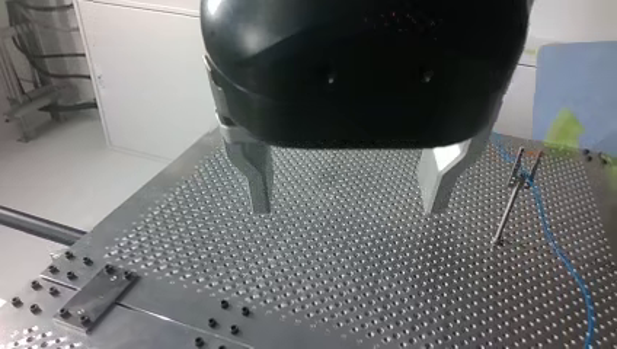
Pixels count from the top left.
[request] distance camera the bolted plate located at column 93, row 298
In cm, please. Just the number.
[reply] 56.0
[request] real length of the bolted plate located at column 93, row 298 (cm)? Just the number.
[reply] 10.0
